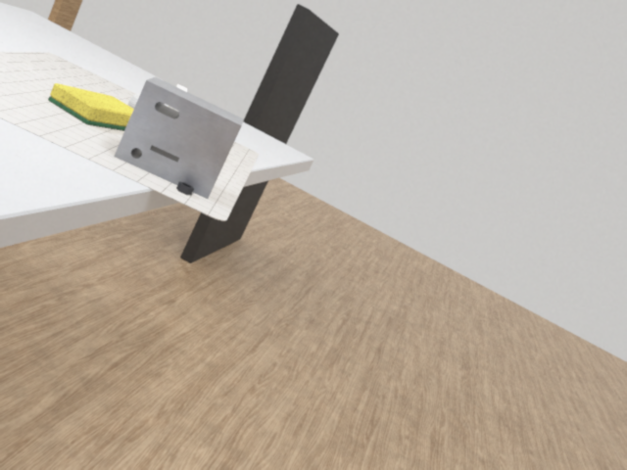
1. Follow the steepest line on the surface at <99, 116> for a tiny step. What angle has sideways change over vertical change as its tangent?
2°
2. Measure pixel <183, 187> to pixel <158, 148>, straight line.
6.9 centimetres
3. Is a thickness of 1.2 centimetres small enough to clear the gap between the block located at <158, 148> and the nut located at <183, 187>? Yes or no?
no
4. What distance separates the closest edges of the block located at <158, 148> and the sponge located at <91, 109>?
6.0 centimetres
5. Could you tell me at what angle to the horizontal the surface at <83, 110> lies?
89°
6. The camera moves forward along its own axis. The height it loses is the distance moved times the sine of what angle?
13°
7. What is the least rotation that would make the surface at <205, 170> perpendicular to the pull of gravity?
90°
